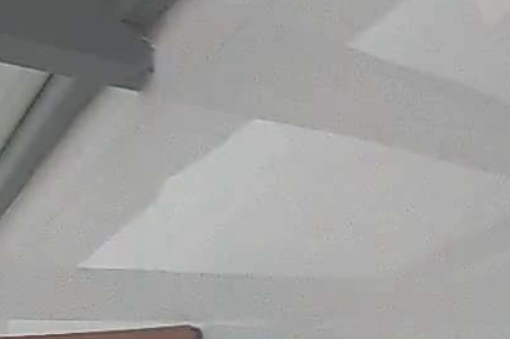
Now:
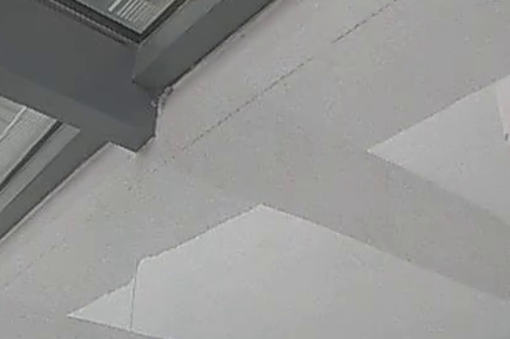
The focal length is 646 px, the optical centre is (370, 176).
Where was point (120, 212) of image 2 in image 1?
[120, 153]
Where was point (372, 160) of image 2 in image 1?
[375, 53]
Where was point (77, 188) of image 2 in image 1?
[82, 138]
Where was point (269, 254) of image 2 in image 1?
[288, 164]
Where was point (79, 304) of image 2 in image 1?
[99, 252]
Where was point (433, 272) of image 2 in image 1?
[460, 152]
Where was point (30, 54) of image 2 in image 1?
out of view
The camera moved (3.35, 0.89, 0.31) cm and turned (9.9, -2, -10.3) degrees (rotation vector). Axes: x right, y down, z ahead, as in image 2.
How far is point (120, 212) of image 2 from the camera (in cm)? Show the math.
Match in image 1: (120, 153)
Lens distortion: too large to triangulate
Estimated depth ≈ 92.7 cm
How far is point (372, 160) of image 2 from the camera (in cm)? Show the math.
Match in image 1: (375, 53)
Lens distortion: small
Corrected for the turn = (375, 53) rotated by (-9.9, 2, 10.3) degrees = (409, 170)
Disparity in x = 409 - 372 = 37 px
Pixels from centre = 409 - 370 = 39 px
Depth = (focal length · move right - pixels from centre · move ahead) / disparity = (646 · 3.35 - 39 · 0.31) / 37 = (2164.1 - 12.09) / 37 = 2152.01 / 37 = 58.2 cm
